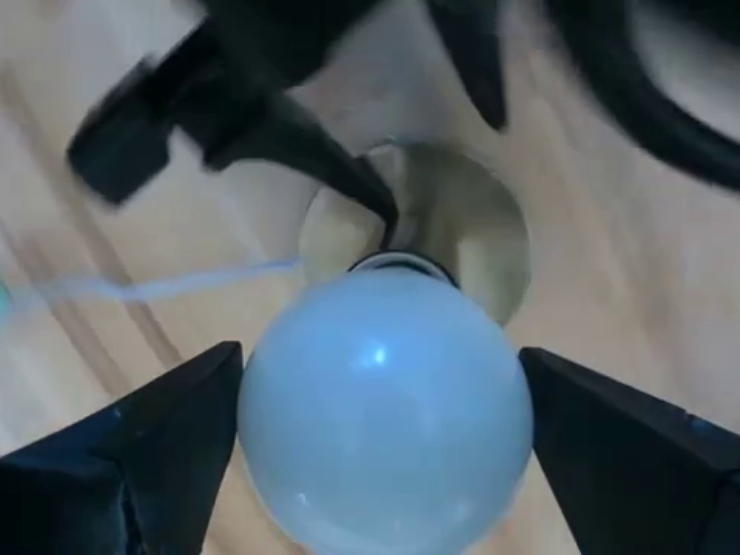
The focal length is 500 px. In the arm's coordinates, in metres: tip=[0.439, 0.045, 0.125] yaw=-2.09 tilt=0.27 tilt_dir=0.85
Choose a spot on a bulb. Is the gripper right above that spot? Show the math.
Bulb: pixel (387, 415)
Where the gripper would land: (368, 369)
Error right in the picture ~ 0.008 m
Error up in the picture ~ 0.004 m
Picture right, in the arm's axes = (cos(yaw), sin(yaw)) = (cos(-2.09), sin(-2.09)) = (-0.496, -0.868)
Picture up, in the arm's axes = (-sin(yaw), cos(yaw)) = (0.868, -0.496)
Move = error right * picture right + error up * picture up = 0.008 * (-0.496, -0.868) + 0.004 * (0.868, -0.496) = (0.000, -0.009) m
Goal = tip + move = (0.439, 0.045) + (0.000, -0.009) = (0.439, 0.036) m
Length of the move = sqrt(0.000**2 + (-0.009)**2) = 0.009 m
Lined up (within 0.02 m)? 0.009 < 0.02, so yes
